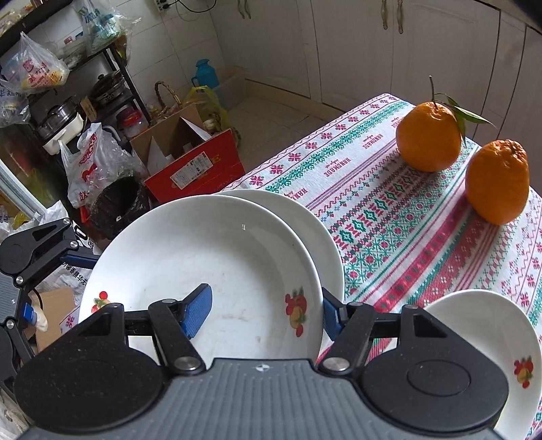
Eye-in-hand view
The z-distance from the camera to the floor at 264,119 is one hundred thirty-four centimetres.
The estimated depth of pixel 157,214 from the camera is eighteen centimetres.
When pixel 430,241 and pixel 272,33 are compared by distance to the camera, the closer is pixel 430,241.
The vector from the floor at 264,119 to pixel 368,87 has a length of sixty-four centimetres.
